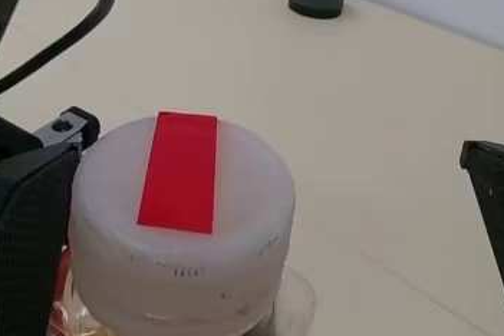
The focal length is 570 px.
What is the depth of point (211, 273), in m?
0.086
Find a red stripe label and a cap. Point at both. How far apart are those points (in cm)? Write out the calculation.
Red stripe label: pixel (180, 188), depth ≈ 9.5 cm
Cap: pixel (173, 292), depth ≈ 8.7 cm
Offset in the image plane ≈ 1.5 cm
Depth offset = 9.5 − 8.7 = 0.8 cm
Straight-line distance = √(offset in the image plane² + depth offset²) = √(1.5² + 0.8²) = 1.7 cm
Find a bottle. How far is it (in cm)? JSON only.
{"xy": [188, 320], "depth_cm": 9.1}
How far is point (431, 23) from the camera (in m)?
0.634
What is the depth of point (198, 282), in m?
0.086
